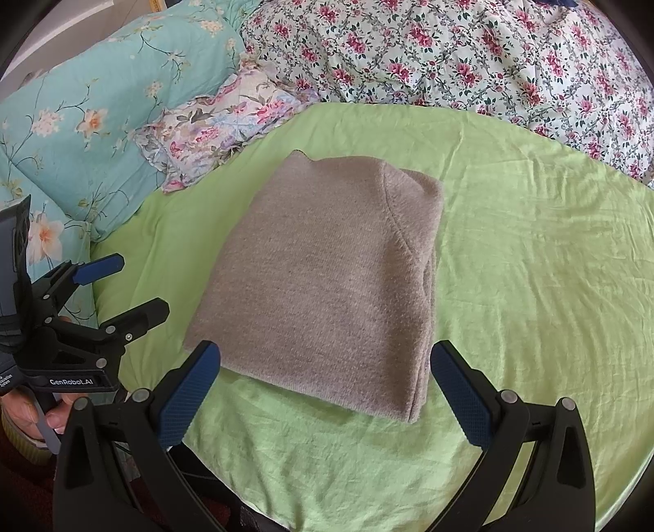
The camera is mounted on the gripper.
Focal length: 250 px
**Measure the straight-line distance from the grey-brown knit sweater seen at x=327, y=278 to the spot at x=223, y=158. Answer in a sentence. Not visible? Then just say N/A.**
The estimated distance from the spot at x=223, y=158 to the grey-brown knit sweater seen at x=327, y=278 is 48.3 cm.

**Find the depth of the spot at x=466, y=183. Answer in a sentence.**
Measured from the camera, the spot at x=466, y=183 is 31.0 cm away.

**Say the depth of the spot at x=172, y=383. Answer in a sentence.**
The estimated depth of the spot at x=172, y=383 from the camera is 7.1 cm.

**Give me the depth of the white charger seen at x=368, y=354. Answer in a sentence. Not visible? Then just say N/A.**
N/A

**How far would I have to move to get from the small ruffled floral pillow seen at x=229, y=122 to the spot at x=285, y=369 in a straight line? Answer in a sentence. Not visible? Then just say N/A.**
The Euclidean distance from the small ruffled floral pillow seen at x=229, y=122 to the spot at x=285, y=369 measures 56.4 cm.

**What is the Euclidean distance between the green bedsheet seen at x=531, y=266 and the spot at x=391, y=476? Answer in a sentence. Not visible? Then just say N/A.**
The segment joining the green bedsheet seen at x=531, y=266 and the spot at x=391, y=476 has a length of 26.8 cm.

